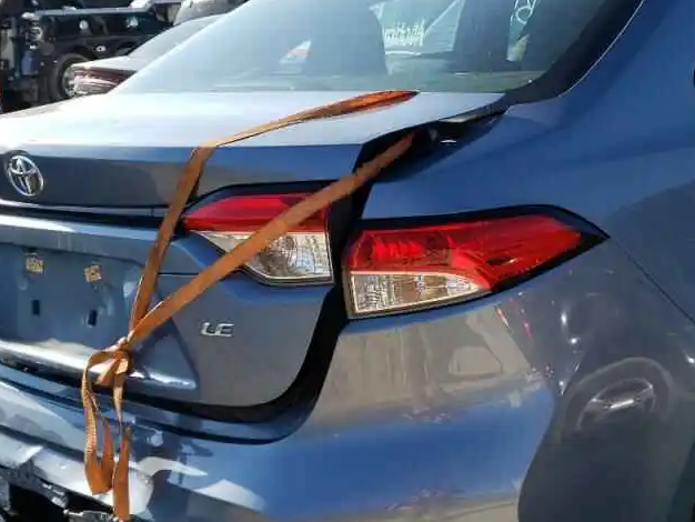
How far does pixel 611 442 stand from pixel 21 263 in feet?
4.09

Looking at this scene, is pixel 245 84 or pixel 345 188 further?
pixel 245 84

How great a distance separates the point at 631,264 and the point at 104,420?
1.01 m

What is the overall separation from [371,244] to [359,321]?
13 cm

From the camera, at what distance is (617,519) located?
1.96 meters

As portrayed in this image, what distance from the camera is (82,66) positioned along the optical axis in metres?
6.85

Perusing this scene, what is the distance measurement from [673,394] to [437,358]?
0.49 meters

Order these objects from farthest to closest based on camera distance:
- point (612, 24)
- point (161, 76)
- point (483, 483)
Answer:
point (161, 76) → point (612, 24) → point (483, 483)

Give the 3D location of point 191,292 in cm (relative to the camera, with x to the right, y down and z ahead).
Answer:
(-26, 5, 193)

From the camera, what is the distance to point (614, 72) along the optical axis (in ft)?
6.93

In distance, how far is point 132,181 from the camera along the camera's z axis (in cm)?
205

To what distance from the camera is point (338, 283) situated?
6.04 ft

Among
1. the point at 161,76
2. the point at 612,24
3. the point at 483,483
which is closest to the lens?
the point at 483,483

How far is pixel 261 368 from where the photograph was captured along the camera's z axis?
6.25 feet

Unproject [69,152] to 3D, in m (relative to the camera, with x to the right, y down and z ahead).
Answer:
(-0.51, -0.20, 2.19)

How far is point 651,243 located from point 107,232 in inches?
39.0

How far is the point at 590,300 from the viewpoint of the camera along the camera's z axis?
6.13 feet

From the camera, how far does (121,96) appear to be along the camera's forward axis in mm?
2713

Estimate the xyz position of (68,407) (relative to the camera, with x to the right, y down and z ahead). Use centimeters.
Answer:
(-54, 29, 225)

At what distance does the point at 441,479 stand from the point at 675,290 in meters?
0.57

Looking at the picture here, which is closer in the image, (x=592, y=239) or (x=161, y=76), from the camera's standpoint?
(x=592, y=239)

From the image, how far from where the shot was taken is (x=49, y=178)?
7.27 feet
